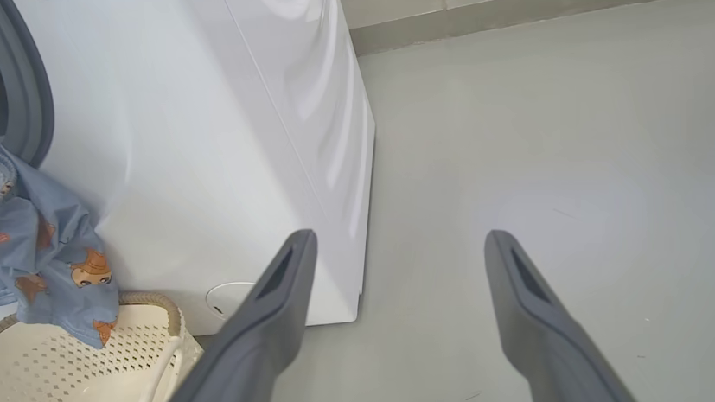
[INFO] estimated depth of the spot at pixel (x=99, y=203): 40 centimetres.
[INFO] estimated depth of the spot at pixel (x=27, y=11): 28 centimetres.
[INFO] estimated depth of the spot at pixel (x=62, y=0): 27 centimetres.
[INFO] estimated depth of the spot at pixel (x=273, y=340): 8 centimetres.
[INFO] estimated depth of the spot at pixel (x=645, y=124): 61 centimetres.
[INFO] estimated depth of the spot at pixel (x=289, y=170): 37 centimetres.
